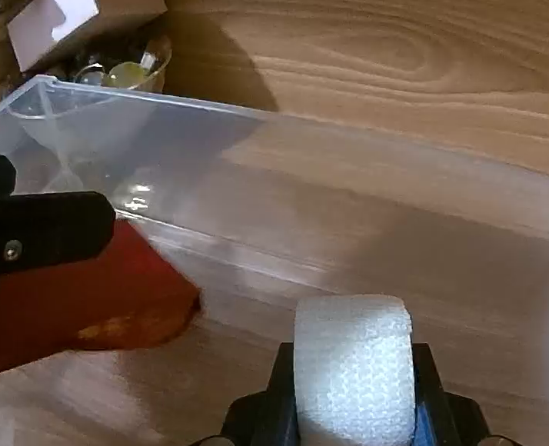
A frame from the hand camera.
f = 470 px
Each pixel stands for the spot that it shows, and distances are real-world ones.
The spot at (137, 134) and the spot at (533, 88) sit about 213 mm from each other.
Measured from the camera, the spot at (345, 363) is 96 mm away.
Relative to the camera, the spot at (137, 134) is deeper than the spot at (311, 143) by 33 mm.
In the depth comparison of the spot at (533, 88) and the spot at (411, 175), the closer one is the spot at (411, 175).
